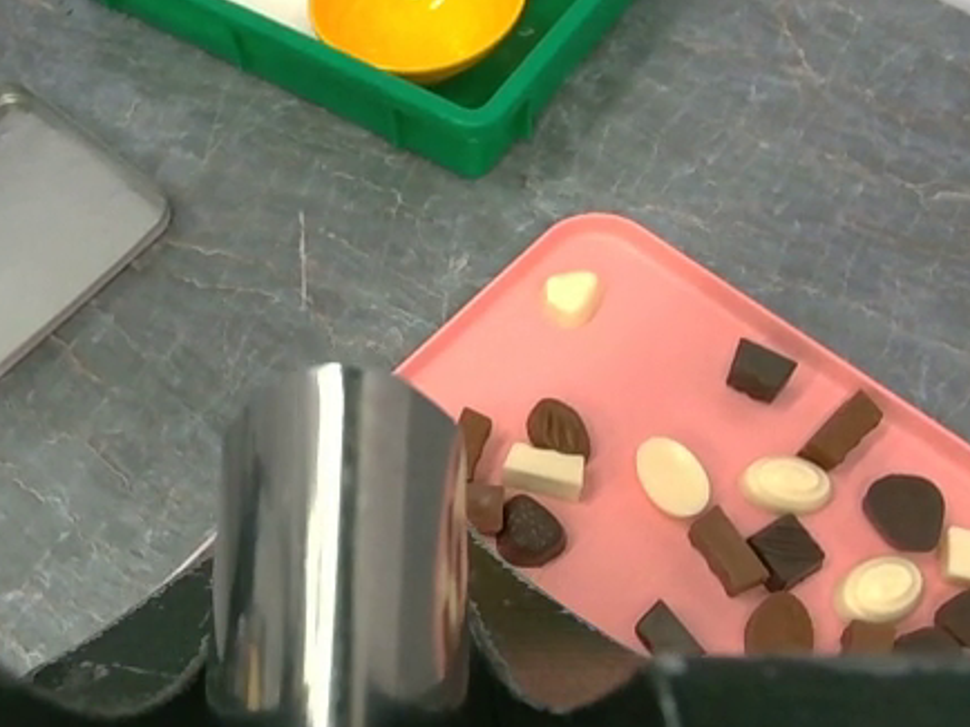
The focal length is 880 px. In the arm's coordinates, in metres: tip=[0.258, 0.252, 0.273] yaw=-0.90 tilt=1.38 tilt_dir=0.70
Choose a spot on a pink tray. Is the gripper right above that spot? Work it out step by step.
Pink tray: at (644, 367)
Where the gripper would land: (435, 724)
Error right in the image ~ 0.110 m
Error up in the image ~ 0.161 m
Image right, in the arm's axes = (cos(yaw), sin(yaw)) = (cos(-0.90), sin(-0.90)) = (0.622, -0.783)
Image up, in the arm's axes = (-sin(yaw), cos(yaw)) = (0.783, 0.622)
Move = error right * image right + error up * image up = 0.110 * (0.622, -0.783) + 0.161 * (0.783, 0.622) = (0.194, 0.014) m
Target = tip + move = (0.258, 0.252) + (0.194, 0.014) = (0.452, 0.266) m
Length of the move = sqrt(0.194**2 + 0.014**2) = 0.195 m
Lined up (within 0.02 m)? 0.195 >= 0.02, so no
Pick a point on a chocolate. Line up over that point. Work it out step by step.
Chocolate: at (714, 535)
Where the gripper would land: (435, 724)
Error right in the image ~ 0.124 m
Error up in the image ~ 0.070 m
Image right, in the arm's axes = (cos(yaw), sin(yaw)) = (cos(-0.90), sin(-0.90)) = (0.622, -0.783)
Image up, in the arm's axes = (-sin(yaw), cos(yaw)) = (0.783, 0.622)
Move = error right * image right + error up * image up = 0.124 * (0.622, -0.783) + 0.070 * (0.783, 0.622) = (0.132, -0.054) m
Target = tip + move = (0.258, 0.252) + (0.132, -0.054) = (0.390, 0.198) m
Length of the move = sqrt(0.132**2 + (-0.054)**2) = 0.143 m
Lined up before moving (within 0.02 m)? 0.143 >= 0.02, so no
